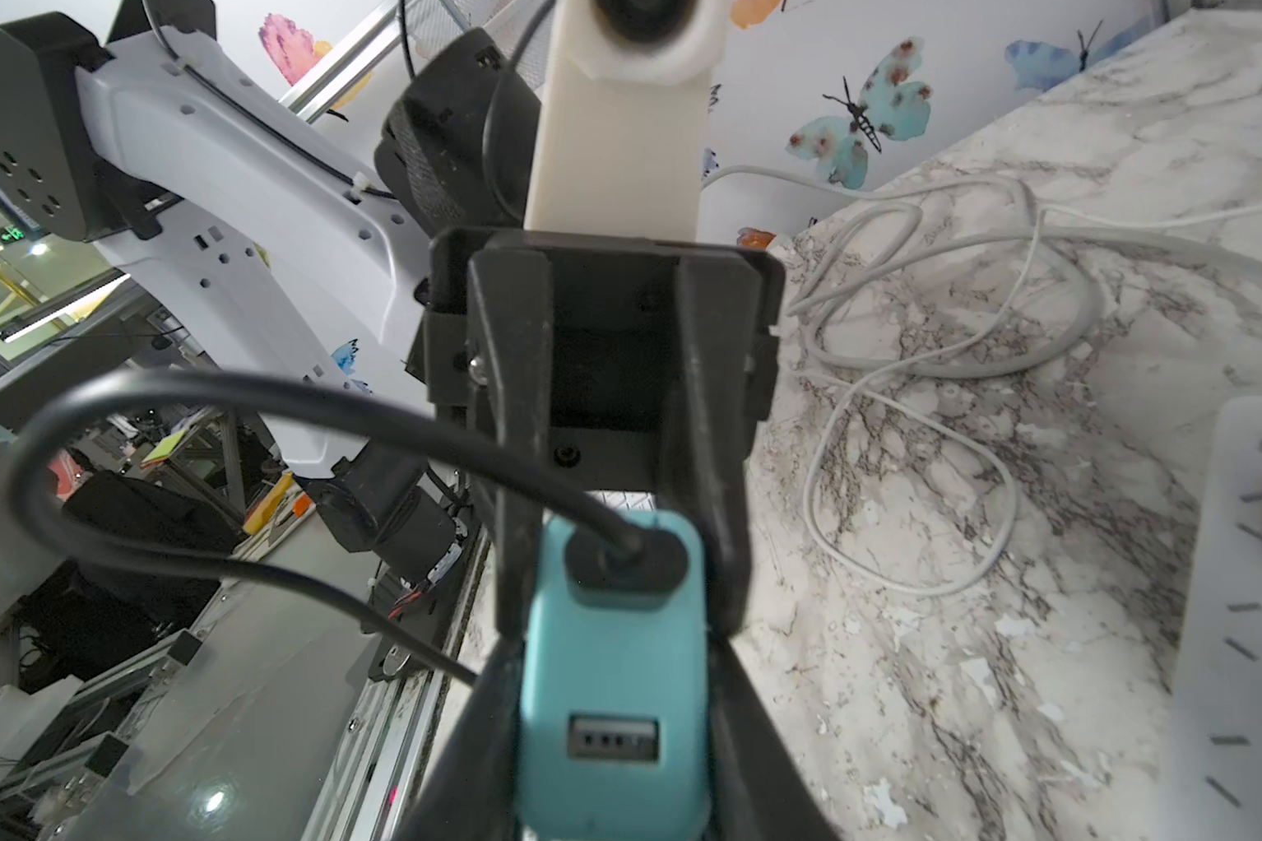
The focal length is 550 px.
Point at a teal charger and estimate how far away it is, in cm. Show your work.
Position in the image: (611, 750)
Edge pixels: (522, 682), (706, 678)
Size in pixels = sqrt((706 - 522)^2 + (682 - 678)^2) = 184 px
Physical size: about 2.4 cm
Depth = focal length * physical size / size in pixels = 550 * 2.4 / 184 = 7.2 cm
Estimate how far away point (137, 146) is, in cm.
25.0
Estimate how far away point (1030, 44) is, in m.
0.548
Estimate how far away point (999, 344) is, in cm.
33.2
